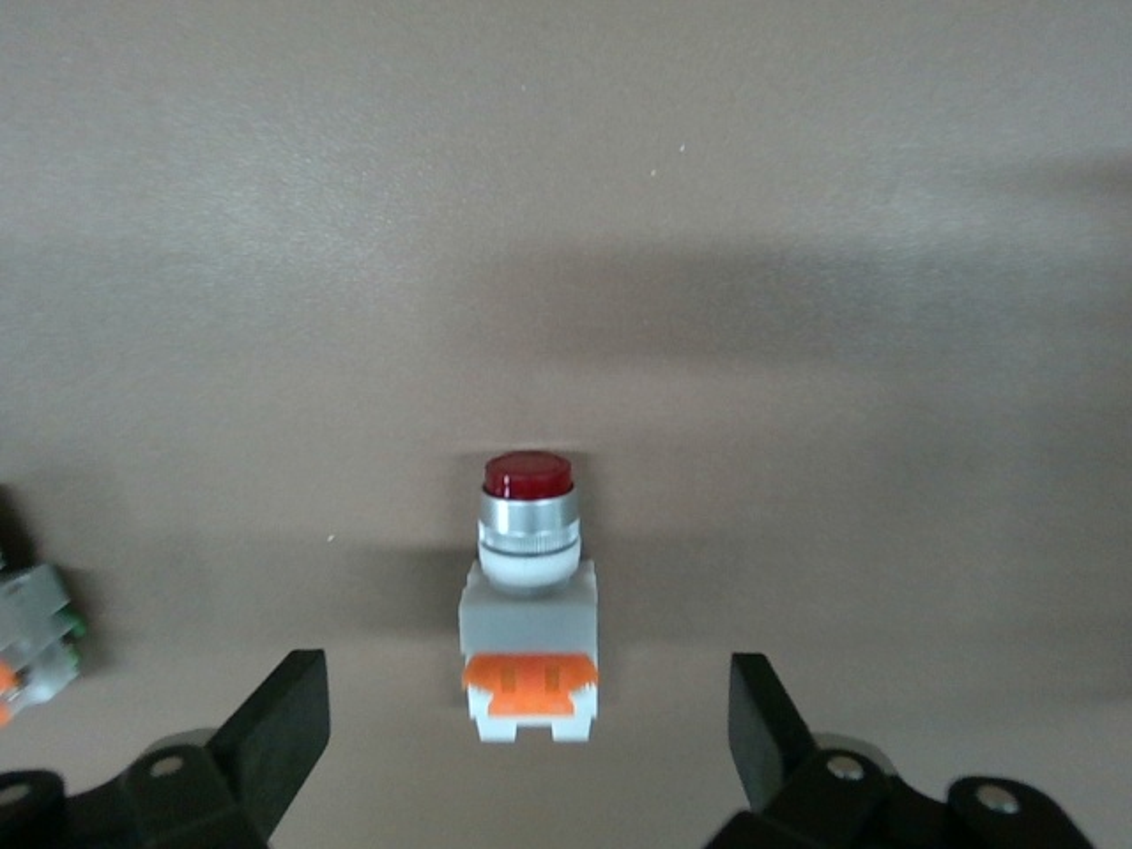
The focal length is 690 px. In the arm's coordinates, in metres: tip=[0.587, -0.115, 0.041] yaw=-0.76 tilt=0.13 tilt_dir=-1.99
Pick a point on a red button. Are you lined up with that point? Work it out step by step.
Red button: pixel (527, 600)
Spot straight below the gripper: (529, 649)
Error right in the picture ≈ 0.000 m
Error up in the picture ≈ 0.013 m
Picture right, in the arm's axes = (cos(yaw), sin(yaw)) = (cos(-0.76), sin(-0.76)) = (0.725, -0.689)
Picture up, in the arm's axes = (-sin(yaw), cos(yaw)) = (0.689, 0.725)
Move = error right × picture right + error up × picture up = 0.000 × (0.725, -0.689) + 0.013 × (0.689, 0.725) = (0.009, 0.009) m
Target = tip + move = (0.587, -0.115) + (0.009, 0.009) = (0.596, -0.106) m
Length of the move = √(0.009² + 0.009²) = 0.013 m
Lined up (within 0.02 m)? 0.013 < 0.02, so yes
